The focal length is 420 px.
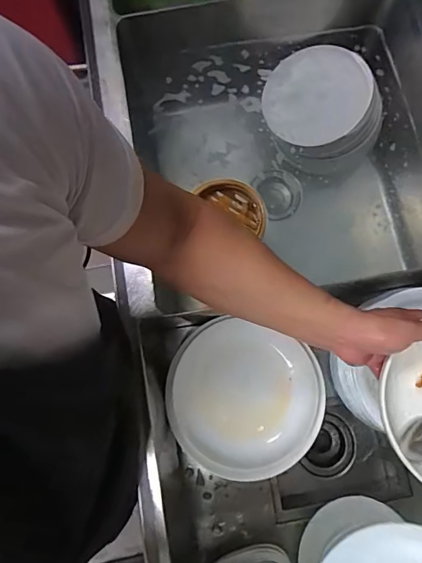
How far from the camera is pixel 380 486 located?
0.81 m

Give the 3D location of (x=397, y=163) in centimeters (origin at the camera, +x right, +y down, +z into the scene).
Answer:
(34.7, -22.2, 74.2)

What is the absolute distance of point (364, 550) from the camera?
41.3cm

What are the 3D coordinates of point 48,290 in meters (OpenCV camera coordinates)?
(-0.094, 0.004, 0.249)

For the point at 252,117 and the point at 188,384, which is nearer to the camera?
the point at 188,384

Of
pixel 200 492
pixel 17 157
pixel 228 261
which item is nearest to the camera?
pixel 17 157

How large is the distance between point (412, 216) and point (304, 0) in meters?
0.45

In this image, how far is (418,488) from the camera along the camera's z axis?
0.71 metres

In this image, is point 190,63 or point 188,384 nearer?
point 188,384

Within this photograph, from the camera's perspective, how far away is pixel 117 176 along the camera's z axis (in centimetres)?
30.5

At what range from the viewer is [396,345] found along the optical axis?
476 millimetres

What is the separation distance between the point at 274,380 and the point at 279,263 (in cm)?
28.0

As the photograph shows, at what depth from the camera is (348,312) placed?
1.562ft

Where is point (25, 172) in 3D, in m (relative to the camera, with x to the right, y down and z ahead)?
(-0.095, -0.057, 0.217)

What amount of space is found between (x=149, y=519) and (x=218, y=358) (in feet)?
0.79

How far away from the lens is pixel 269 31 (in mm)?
773

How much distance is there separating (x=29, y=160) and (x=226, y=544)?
730 millimetres

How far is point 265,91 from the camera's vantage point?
2.617ft

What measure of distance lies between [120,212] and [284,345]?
0.45 m

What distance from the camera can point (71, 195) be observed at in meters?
0.26

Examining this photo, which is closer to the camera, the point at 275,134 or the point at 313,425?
the point at 313,425

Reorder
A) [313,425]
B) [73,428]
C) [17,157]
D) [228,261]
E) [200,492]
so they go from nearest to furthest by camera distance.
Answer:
[17,157] < [73,428] < [228,261] < [313,425] < [200,492]

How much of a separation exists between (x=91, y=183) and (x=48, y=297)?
8.1 centimetres
